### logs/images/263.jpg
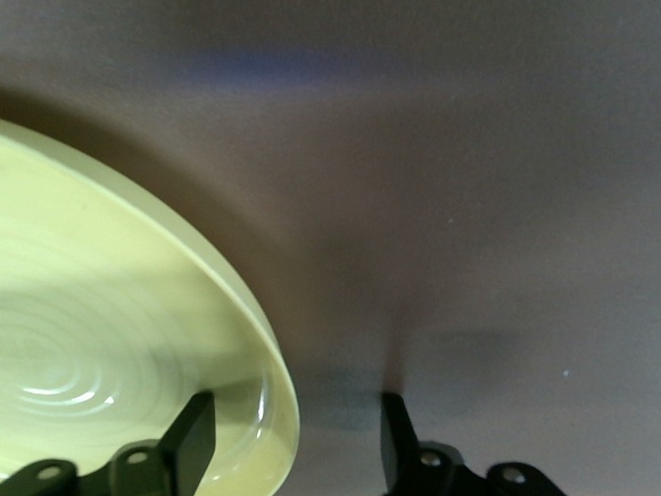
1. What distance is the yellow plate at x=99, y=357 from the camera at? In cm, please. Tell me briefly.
Approximately 13.6 centimeters.
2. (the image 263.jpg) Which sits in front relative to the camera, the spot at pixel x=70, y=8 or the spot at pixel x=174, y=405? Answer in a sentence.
The spot at pixel x=70, y=8 is the nearer one.
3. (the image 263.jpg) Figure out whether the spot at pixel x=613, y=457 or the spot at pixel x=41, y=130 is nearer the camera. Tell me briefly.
Going with the spot at pixel x=41, y=130.
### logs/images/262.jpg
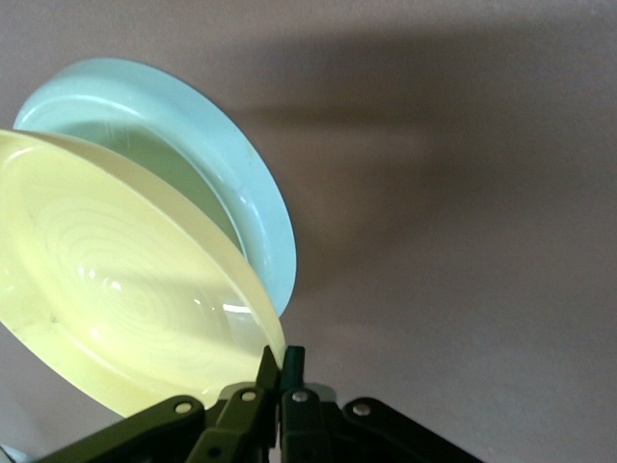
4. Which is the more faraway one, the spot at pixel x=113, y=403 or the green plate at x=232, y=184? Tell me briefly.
The spot at pixel x=113, y=403.
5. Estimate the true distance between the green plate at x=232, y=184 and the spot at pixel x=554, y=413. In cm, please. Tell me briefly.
roughly 19.0 centimeters
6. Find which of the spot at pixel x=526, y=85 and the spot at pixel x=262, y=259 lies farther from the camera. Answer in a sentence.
The spot at pixel x=262, y=259 is more distant.
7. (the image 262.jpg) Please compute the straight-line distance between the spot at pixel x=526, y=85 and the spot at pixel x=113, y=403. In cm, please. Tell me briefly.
Close to 23.3 centimeters.
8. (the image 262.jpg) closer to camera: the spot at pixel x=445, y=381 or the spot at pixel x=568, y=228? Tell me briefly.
The spot at pixel x=568, y=228.
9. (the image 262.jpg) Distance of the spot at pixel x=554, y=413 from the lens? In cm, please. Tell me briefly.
Maybe 18.1 centimeters.
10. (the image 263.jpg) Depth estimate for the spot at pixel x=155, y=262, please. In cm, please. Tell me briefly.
Approximately 11.5 centimeters.
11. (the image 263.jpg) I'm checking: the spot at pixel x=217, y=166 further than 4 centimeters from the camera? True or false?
True.
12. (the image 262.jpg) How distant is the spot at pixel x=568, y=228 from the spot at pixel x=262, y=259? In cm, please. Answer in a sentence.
It's about 12.6 centimeters.
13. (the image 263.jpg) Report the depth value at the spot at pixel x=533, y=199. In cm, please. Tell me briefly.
About 10.8 centimeters.
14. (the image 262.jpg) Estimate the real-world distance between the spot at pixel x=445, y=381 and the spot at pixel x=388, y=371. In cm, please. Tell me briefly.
Straight line: 3.0 centimeters.
